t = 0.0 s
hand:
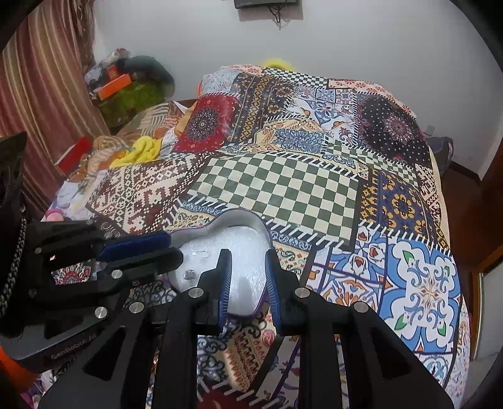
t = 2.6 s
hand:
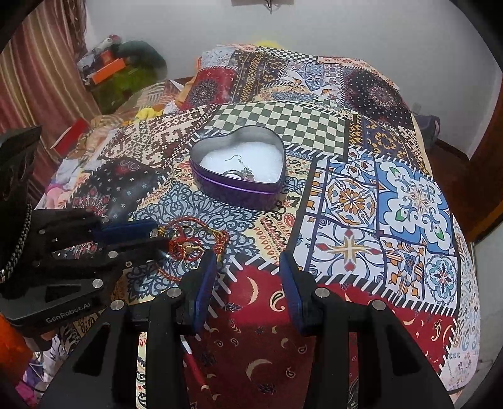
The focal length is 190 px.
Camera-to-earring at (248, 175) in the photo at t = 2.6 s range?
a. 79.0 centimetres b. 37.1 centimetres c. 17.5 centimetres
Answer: c.
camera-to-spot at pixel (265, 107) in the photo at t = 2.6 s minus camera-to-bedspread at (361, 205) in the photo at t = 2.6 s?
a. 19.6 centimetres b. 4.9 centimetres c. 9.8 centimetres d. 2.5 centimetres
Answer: c.
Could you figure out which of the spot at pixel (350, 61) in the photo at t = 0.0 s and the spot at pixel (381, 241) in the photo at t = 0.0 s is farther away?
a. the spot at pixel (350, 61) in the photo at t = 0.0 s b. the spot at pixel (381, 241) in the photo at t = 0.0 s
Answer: a.
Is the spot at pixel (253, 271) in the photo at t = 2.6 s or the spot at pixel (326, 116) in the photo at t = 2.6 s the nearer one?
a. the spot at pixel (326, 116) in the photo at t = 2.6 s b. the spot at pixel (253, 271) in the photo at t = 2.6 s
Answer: b.
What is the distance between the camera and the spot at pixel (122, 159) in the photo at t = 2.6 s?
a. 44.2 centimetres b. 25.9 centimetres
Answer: b.
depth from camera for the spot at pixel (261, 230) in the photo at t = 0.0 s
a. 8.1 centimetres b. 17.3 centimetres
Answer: b.
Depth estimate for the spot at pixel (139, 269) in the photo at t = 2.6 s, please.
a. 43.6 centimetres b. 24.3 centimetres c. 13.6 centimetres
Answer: c.
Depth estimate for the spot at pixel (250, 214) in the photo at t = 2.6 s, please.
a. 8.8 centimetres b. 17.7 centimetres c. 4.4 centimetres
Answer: b.
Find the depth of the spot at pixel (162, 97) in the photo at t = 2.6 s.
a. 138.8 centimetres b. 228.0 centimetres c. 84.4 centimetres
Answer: c.
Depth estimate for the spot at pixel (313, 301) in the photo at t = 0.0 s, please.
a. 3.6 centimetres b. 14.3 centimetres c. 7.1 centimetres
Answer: c.
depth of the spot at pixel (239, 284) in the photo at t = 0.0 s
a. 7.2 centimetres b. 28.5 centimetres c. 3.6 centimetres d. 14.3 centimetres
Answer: d.
